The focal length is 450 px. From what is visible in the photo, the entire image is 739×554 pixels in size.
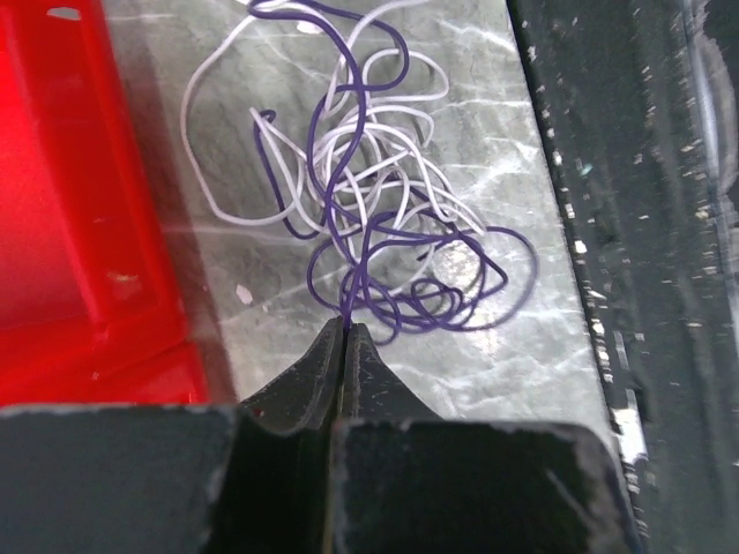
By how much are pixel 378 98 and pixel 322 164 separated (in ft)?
0.108

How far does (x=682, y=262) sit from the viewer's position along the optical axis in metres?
0.195

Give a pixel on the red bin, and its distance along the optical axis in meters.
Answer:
[69, 231], 0.130 meters

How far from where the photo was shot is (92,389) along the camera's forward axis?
0.129 meters

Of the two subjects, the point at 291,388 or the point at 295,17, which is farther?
the point at 295,17

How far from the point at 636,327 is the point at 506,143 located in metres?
0.102

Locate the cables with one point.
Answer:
[387,237]

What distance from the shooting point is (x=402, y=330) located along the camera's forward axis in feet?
0.631

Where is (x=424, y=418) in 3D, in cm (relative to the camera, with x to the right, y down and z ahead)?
(0.9, 2.3, 7.4)

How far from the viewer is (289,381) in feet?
0.309

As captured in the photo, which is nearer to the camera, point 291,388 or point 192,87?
point 291,388

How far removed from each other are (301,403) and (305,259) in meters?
0.107

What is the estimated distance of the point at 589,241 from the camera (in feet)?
0.626

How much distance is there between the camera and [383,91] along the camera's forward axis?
6.79 inches

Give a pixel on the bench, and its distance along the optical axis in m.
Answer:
(520, 347), 0.199 m

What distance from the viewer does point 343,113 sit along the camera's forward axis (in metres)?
0.172

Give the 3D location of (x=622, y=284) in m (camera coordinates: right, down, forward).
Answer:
(0.111, 0.002, 0.196)

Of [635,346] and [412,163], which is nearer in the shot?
[412,163]

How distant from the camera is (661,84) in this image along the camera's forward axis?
17.9 centimetres

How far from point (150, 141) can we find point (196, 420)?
6.48 inches
